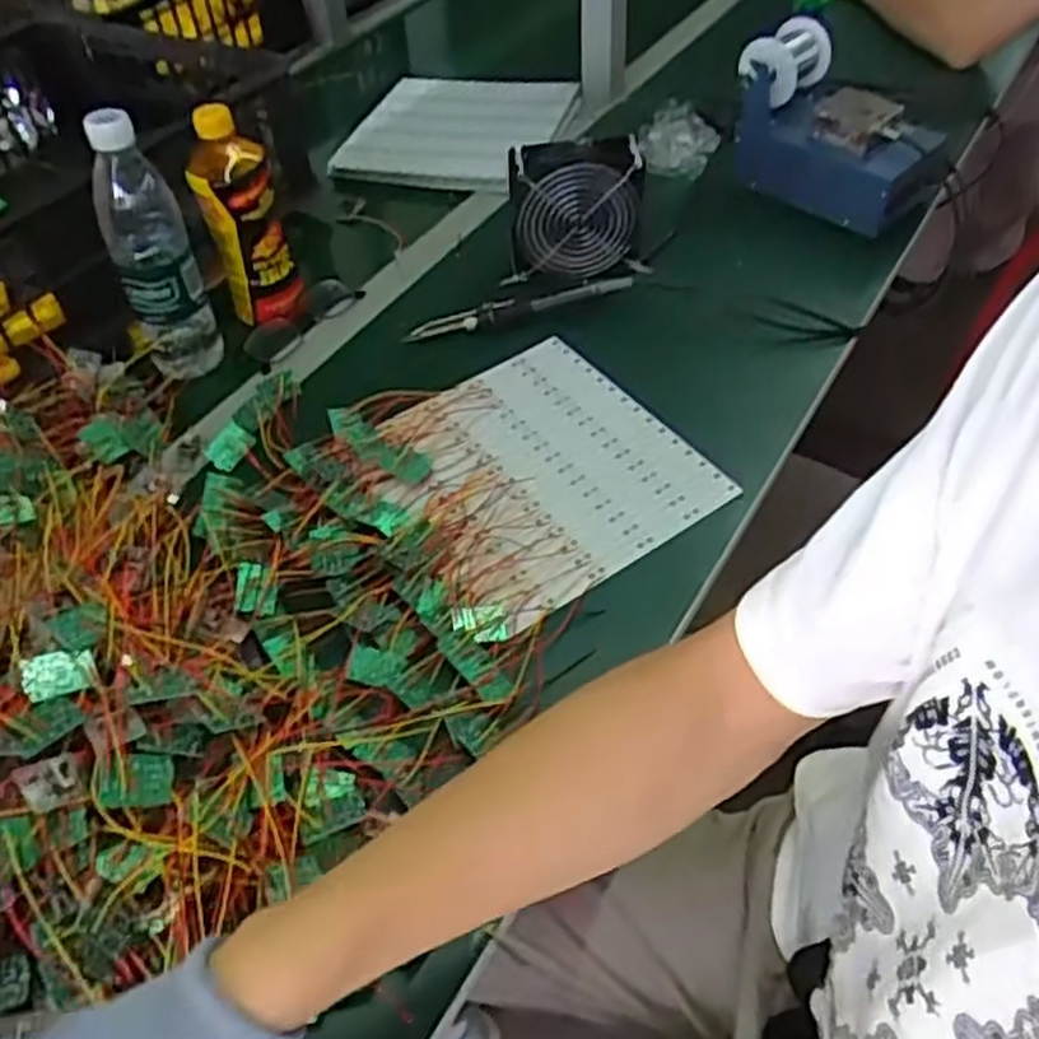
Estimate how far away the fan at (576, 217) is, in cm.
84.7
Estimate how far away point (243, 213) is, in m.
0.778
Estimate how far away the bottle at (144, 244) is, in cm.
76.0
